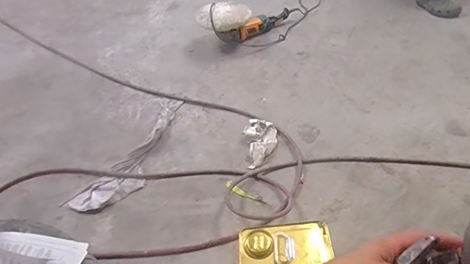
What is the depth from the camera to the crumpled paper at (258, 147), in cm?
116.0
